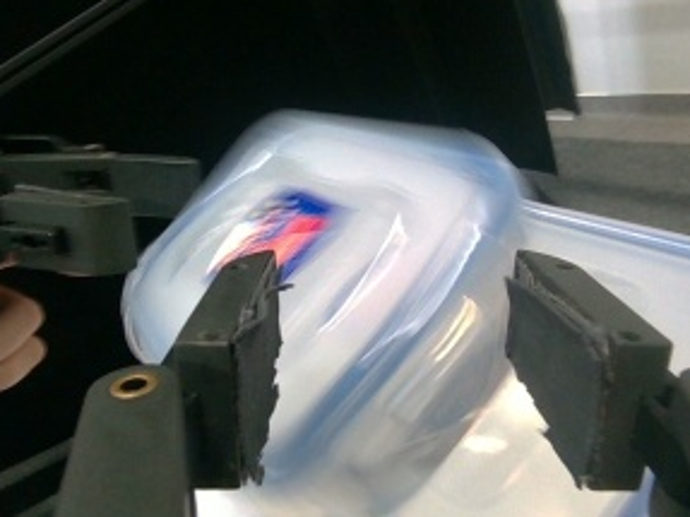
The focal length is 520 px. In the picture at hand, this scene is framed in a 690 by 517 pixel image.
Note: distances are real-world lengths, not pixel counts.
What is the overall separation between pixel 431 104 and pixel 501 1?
1.081 ft

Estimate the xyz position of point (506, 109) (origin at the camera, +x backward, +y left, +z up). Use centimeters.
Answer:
(-130.3, -40.3, 37.3)

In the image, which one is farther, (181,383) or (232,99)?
(232,99)

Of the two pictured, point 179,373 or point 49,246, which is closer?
point 179,373

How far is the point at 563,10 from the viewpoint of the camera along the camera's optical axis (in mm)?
1574

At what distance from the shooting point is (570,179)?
157.2 centimetres

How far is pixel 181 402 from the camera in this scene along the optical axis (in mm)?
69

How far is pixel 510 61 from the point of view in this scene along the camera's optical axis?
47.60 inches

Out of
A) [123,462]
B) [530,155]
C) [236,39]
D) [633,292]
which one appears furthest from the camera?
[530,155]

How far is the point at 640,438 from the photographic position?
7.4 cm

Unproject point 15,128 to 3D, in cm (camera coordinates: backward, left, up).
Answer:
(-90.2, 56.9, 22.4)

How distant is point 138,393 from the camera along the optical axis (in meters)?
0.071

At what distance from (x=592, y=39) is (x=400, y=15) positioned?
0.703m

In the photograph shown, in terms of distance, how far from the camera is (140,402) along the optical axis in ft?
0.222

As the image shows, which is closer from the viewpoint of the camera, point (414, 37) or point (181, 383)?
point (181, 383)

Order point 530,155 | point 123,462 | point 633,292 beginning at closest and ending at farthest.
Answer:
point 123,462 → point 633,292 → point 530,155

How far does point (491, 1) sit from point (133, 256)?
118.7cm

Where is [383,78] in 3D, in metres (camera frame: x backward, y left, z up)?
(-1.407, -0.103, 0.485)

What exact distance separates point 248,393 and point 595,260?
0.122 m

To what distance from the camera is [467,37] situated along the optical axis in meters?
1.220

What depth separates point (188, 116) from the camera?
3.639ft

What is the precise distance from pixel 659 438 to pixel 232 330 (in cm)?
6.2

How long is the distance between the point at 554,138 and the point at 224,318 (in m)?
1.856
